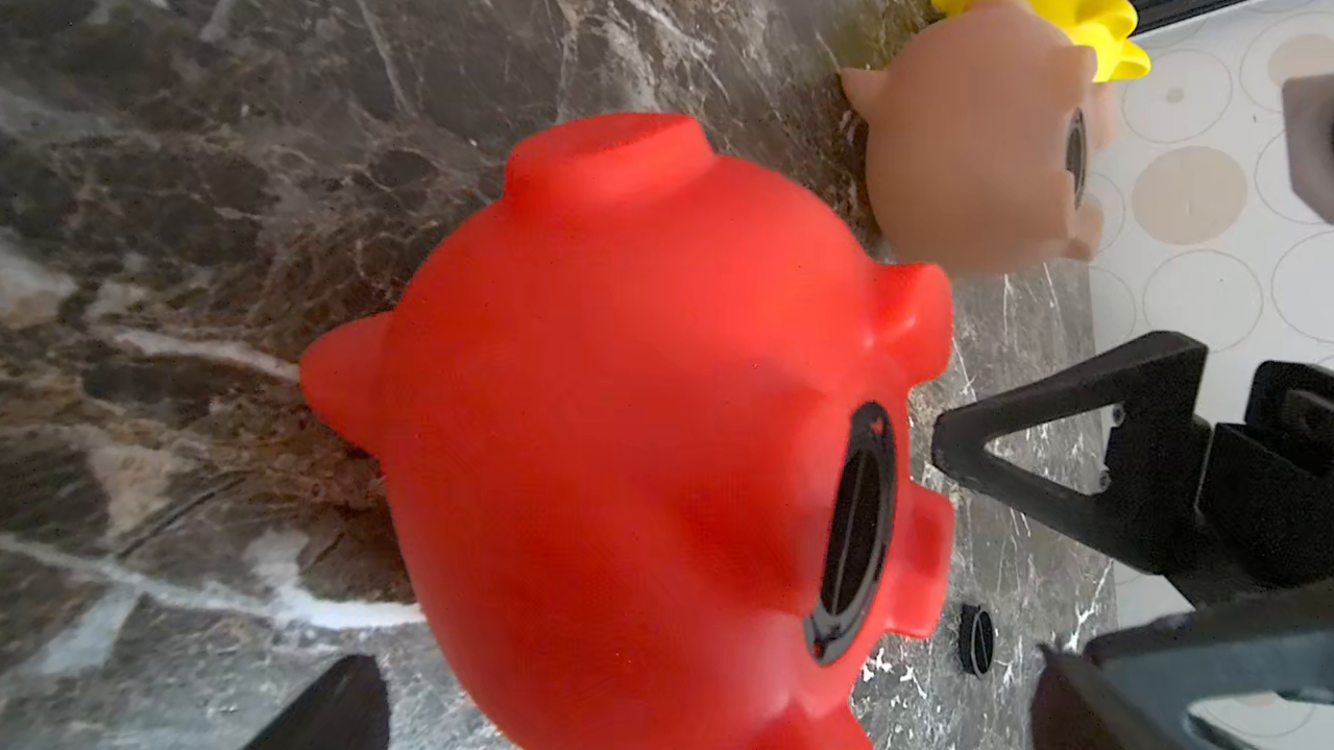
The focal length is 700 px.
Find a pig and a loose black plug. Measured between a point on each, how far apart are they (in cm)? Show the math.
Pig: pixel (623, 451), depth ≈ 9.7 cm
Loose black plug: pixel (971, 638), depth ≈ 38.6 cm
Difference across the image ≈ 22.2 cm
Depth difference = 38.6 − 9.7 = 28.9 cm
Total distance = √(difference across the image² + depth difference²) = √(22.2² + 28.9²) = 36.4 cm
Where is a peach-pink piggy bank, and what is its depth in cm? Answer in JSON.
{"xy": [971, 162], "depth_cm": 29.7}
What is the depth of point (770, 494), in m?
0.094
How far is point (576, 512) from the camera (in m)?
0.096
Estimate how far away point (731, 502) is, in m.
0.094
